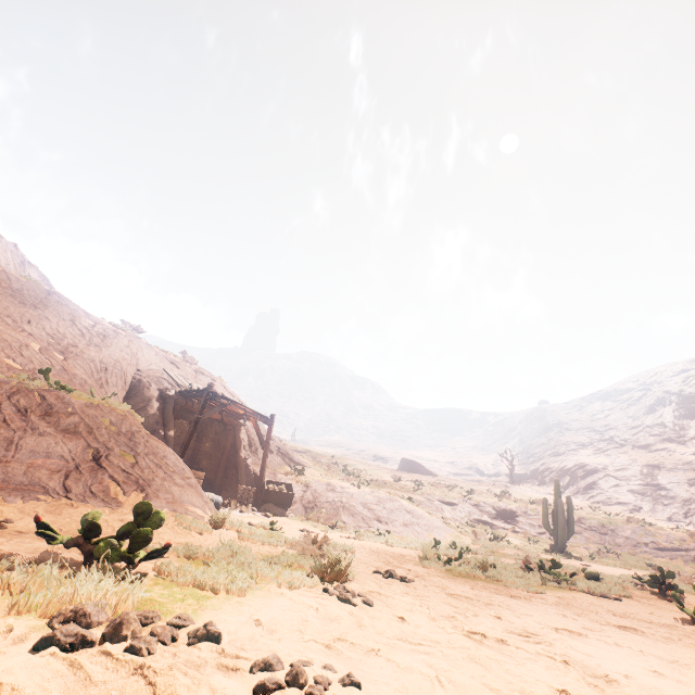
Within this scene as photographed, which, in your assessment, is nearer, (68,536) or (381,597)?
(68,536)

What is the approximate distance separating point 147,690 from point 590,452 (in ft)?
248

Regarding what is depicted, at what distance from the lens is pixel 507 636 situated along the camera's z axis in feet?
10.4

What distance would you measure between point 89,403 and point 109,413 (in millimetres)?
514

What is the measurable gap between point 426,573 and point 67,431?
8.23 meters

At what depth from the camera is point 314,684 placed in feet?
5.72

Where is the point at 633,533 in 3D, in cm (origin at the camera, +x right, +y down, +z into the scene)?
(2046, 1331, 2484)

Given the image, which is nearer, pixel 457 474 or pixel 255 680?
pixel 255 680

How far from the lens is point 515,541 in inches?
923

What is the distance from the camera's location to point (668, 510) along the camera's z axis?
38562mm

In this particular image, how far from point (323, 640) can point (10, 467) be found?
23.8 ft

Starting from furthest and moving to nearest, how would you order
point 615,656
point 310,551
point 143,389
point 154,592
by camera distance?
point 143,389
point 310,551
point 615,656
point 154,592

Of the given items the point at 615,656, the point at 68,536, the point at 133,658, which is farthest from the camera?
the point at 68,536

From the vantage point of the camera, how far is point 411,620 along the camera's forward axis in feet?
10.4

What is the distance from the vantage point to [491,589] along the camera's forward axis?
5.68 metres

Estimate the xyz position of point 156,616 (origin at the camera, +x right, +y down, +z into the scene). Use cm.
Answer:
(-120, 169, 219)

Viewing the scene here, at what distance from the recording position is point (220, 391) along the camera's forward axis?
73.4ft

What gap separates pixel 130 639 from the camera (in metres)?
1.90

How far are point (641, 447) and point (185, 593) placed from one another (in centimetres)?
7565

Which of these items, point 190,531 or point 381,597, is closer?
point 381,597

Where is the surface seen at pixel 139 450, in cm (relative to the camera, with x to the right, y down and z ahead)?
(-525, 259, 877)

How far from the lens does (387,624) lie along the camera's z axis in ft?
9.49

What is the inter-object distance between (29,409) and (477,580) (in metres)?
10.1
